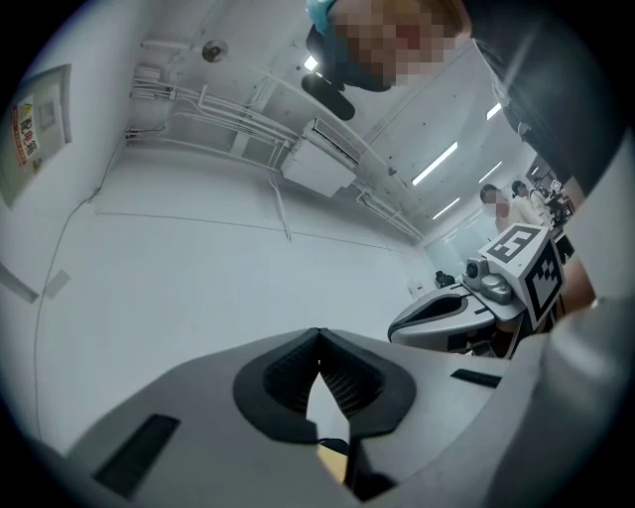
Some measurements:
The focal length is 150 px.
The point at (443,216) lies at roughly 17.3 ft from the camera.
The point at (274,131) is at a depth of 4.7 ft.
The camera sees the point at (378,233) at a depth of 11.4 ft.
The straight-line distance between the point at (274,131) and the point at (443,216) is 23.1 ft.
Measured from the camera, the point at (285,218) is 5.2 ft away.
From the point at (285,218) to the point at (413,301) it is 9.3 ft.
